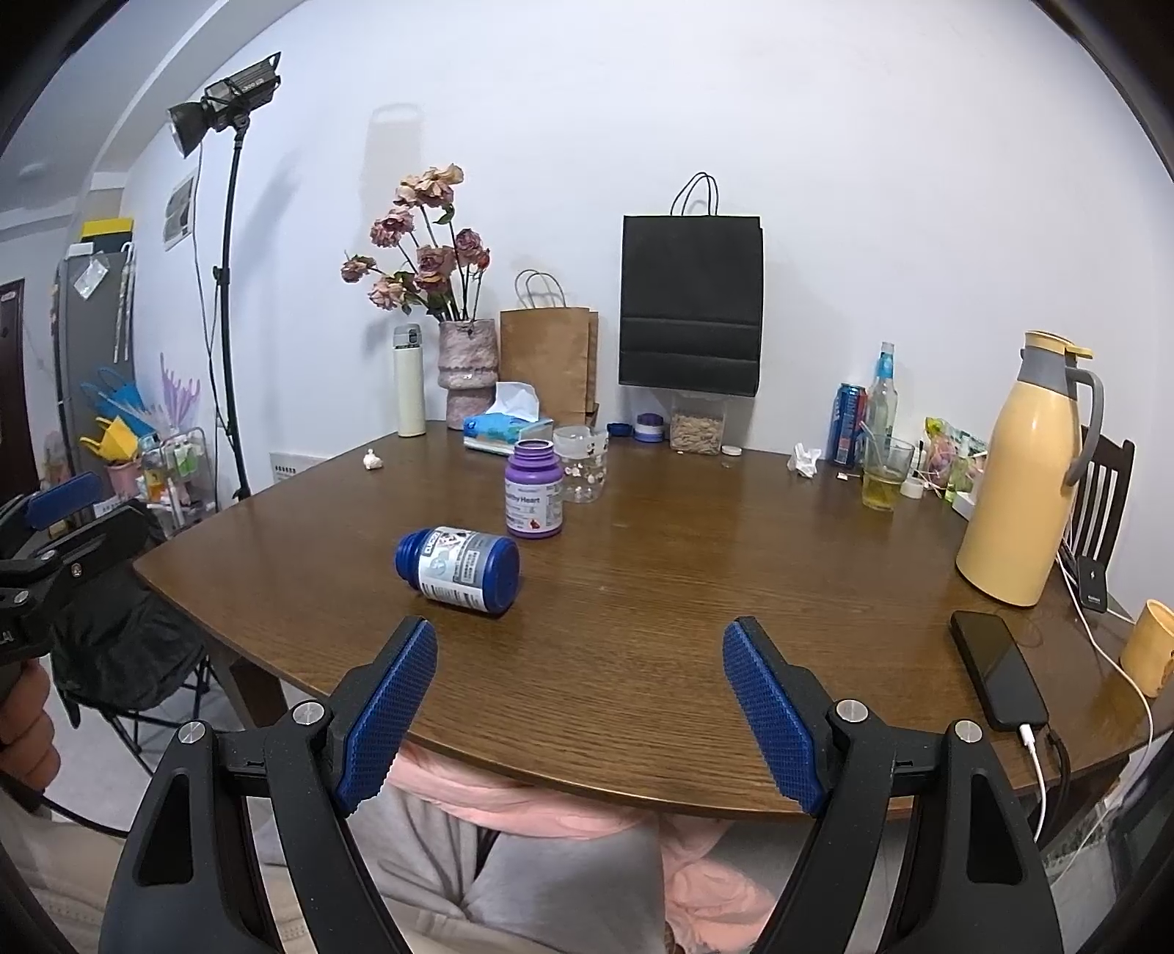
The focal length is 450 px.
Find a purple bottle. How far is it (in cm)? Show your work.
Location: (535, 489)
Endpoints: (504, 489), (563, 489)
Size in the image = 563 − 504 = 59 px
Real size ≈ 6.2 cm
Distance from the camera = focal length × real size ÷ size in the image = 450 × 6.2 ÷ 59 = 47.3 cm
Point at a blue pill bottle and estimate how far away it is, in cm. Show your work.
Location: (459, 569)
Endpoints: (450, 606), (464, 528)
Size in the image = √((464 − 450)² + (606 − 528)²) = 79 px
Real size ≈ 6.4 cm
Distance from the camera = focal length × real size ÷ size in the image = 450 × 6.4 ÷ 79 = 36.5 cm
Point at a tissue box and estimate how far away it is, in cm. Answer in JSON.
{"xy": [507, 428], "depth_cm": 75.1}
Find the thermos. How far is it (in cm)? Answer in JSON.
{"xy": [410, 382], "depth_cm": 85.5}
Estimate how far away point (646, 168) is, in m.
0.726
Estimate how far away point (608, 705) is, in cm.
27.0
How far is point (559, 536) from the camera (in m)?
0.495
